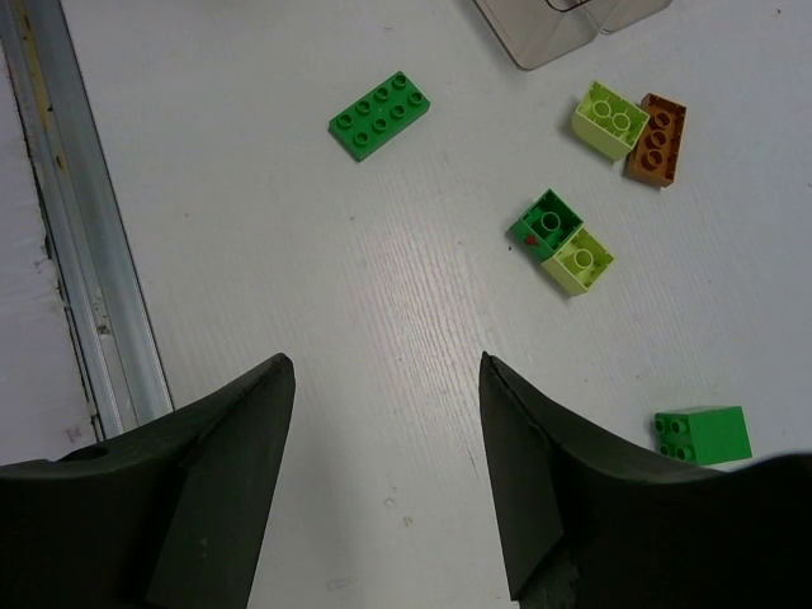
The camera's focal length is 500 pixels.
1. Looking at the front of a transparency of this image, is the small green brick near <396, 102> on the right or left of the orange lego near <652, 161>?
Left
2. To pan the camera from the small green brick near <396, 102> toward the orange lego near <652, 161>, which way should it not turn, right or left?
Left
